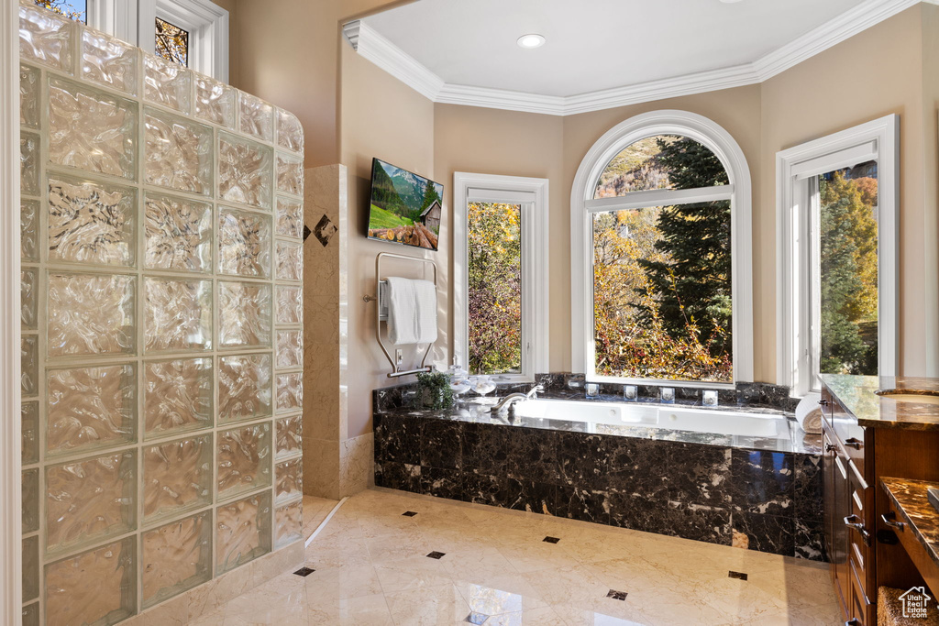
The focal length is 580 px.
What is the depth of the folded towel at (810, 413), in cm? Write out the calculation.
Edge pixels: (809, 392), (810, 433)
Physical size ≈ 20.4 cm
Apparent size = √((810 - 809)² + (433 - 392)²) = 41 px
Distance from the camera = focal length × physical size / apparent size = 580 × 20.4 / 41 = 288.6 cm
